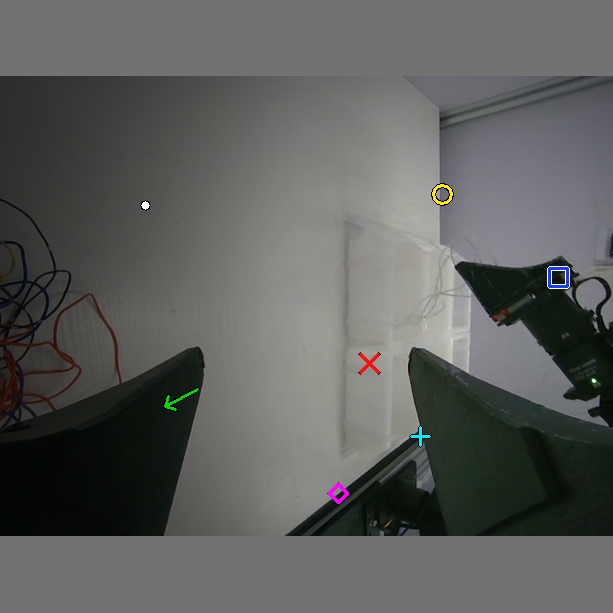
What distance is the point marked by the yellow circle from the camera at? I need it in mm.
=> 891 millimetres.
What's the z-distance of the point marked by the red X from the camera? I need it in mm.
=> 541 millimetres.
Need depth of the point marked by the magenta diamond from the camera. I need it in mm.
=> 571 millimetres.
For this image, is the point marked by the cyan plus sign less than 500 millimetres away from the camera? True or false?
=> False.
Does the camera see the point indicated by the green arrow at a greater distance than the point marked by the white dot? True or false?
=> False.
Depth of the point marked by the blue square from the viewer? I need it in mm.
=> 413 millimetres.
